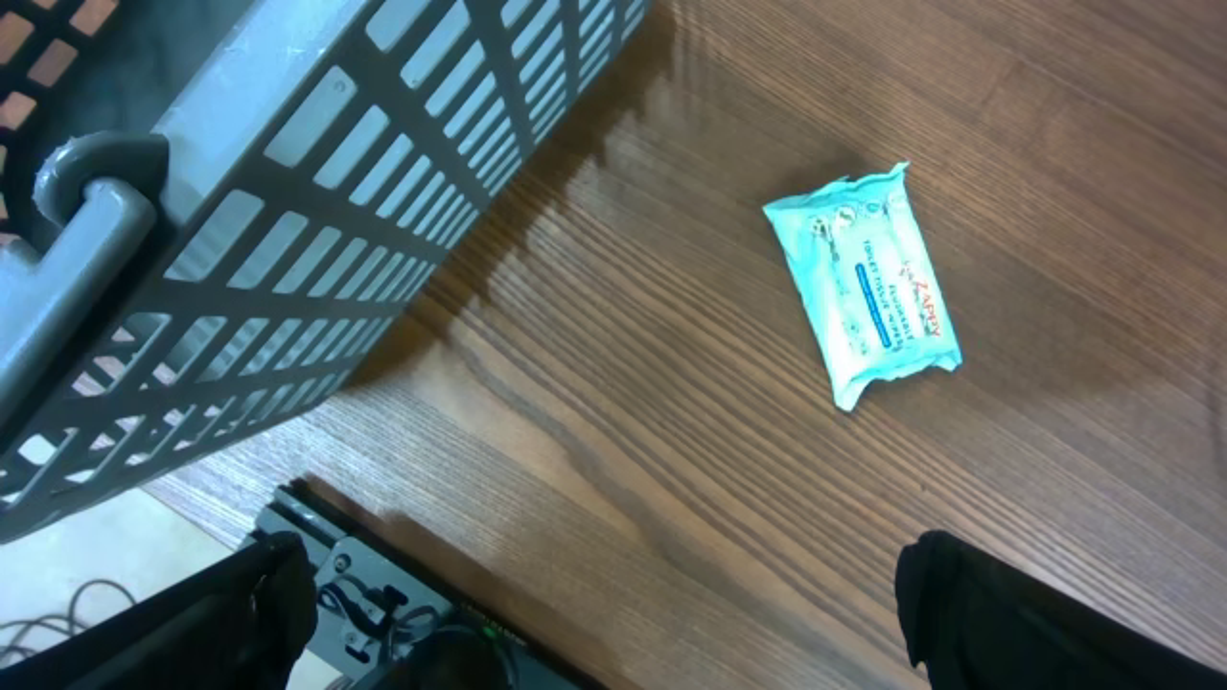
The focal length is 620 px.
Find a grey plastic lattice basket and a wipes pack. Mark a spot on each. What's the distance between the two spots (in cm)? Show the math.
Grey plastic lattice basket: at (351, 115), depth ≈ 15.6 cm
Wipes pack: at (846, 227), depth ≈ 34.5 cm
Offset in the image plane ≈ 19.5 cm
Depth offset = 34.5 - 15.6 = 18.9 cm
Total distance = √(offset in the image plane² + depth offset²) = √(19.5² + 18.9²) = 27.2 cm
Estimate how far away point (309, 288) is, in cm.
20.4
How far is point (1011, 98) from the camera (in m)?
0.37
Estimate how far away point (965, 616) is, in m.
0.08
